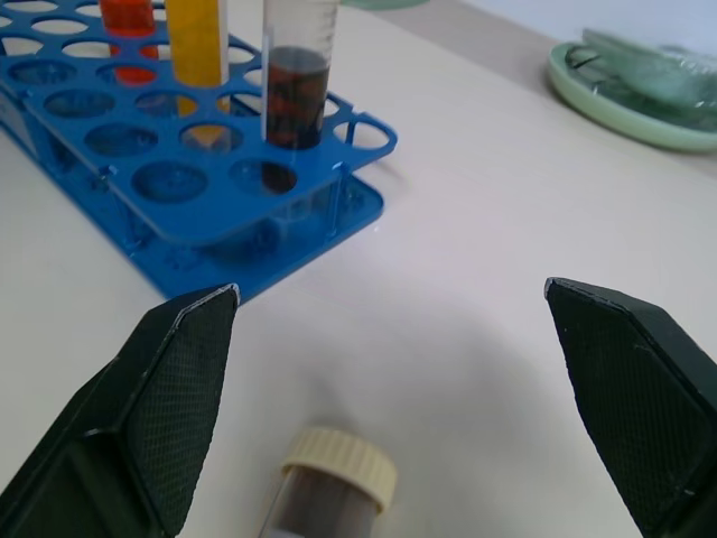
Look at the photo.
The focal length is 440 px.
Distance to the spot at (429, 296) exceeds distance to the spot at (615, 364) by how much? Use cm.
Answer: 13.5
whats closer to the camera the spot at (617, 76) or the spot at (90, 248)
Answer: spot at (90, 248)
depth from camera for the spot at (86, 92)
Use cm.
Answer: 21.6
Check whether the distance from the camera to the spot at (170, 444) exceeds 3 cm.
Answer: yep
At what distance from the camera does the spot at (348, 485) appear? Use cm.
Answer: 12.7
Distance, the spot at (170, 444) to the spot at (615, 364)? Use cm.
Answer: 7.4
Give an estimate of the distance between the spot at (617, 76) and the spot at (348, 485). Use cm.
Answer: 42.0
